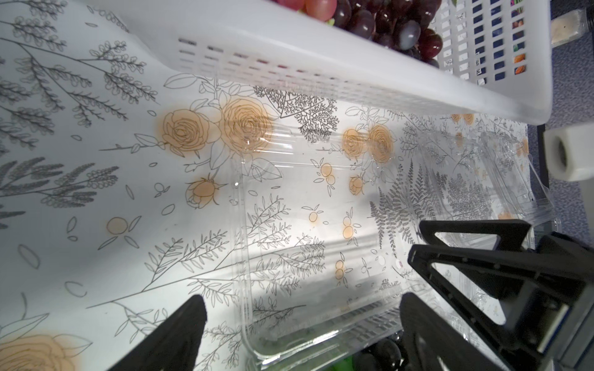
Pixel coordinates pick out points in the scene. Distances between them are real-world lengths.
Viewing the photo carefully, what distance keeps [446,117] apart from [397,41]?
189 millimetres

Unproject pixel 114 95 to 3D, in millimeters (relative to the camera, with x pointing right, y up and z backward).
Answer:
(-108, 48, -121)

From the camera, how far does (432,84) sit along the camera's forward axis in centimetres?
9.4

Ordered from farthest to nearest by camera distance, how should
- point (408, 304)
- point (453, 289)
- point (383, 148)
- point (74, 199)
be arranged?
1. point (383, 148)
2. point (453, 289)
3. point (74, 199)
4. point (408, 304)

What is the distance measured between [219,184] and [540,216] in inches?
28.08

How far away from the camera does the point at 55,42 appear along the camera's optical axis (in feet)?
0.36

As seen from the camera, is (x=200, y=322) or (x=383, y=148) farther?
(x=383, y=148)

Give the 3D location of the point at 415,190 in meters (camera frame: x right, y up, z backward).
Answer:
(0.142, -0.007, -0.257)

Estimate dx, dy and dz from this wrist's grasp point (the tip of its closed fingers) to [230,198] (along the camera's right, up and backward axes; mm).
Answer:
(-50, 41, -56)

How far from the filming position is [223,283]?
0.15 metres

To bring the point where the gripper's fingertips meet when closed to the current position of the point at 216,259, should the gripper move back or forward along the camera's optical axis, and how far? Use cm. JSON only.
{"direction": "forward", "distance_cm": 4.9}

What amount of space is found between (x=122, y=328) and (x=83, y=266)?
3.9 cm

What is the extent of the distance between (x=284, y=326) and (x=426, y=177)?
0.770 feet

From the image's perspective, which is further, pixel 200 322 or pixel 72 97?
pixel 72 97

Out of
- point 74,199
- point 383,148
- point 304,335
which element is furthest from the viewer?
point 383,148

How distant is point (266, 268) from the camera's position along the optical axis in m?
0.16

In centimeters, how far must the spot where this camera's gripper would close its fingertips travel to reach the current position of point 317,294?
9.8

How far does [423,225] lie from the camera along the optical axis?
0.680 ft

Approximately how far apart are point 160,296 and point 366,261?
175 millimetres

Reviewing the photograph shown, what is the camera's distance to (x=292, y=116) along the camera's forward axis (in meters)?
0.18

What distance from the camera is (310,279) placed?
7.11 inches

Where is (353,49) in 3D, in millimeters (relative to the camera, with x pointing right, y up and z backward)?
(18, 43, -71)

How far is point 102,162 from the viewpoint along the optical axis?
0.12 meters

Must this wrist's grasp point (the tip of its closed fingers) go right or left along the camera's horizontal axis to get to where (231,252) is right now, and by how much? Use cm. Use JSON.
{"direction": "left", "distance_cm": 4.9}

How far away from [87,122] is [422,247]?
225mm

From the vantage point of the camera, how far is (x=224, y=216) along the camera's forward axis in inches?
5.83

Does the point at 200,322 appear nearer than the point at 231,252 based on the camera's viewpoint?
Yes
